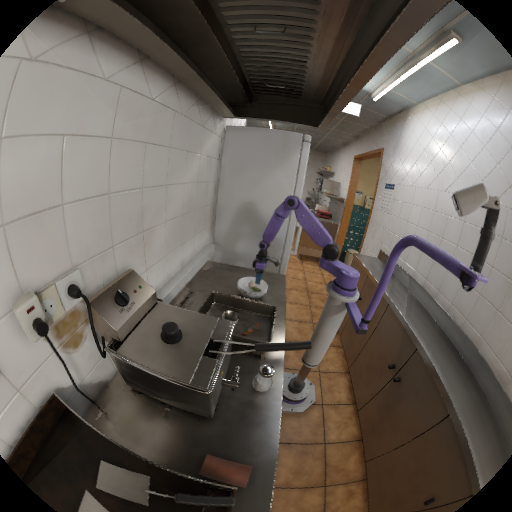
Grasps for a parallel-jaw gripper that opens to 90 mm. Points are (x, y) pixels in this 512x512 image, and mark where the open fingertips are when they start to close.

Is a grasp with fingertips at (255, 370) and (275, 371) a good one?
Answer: Yes

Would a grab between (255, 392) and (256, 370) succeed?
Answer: No

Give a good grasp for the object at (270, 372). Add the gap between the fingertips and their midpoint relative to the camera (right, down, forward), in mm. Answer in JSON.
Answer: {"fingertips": [[255, 370], [275, 376]], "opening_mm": 71, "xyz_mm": [32, 389, 563]}

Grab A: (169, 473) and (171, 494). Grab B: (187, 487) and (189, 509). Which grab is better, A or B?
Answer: B

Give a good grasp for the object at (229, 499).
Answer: [[188, 490], [188, 507]]

